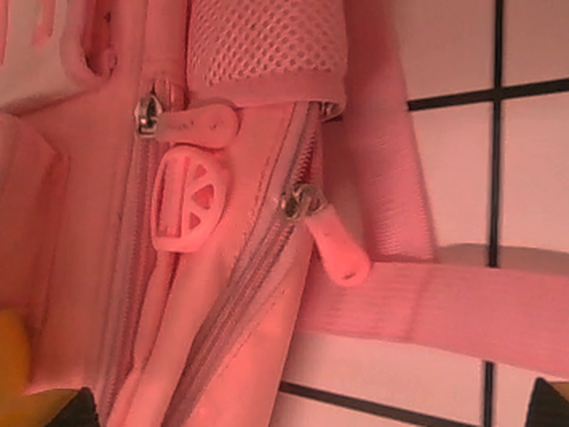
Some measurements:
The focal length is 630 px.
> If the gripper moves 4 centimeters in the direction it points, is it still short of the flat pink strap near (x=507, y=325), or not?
yes
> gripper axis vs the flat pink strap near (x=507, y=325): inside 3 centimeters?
no
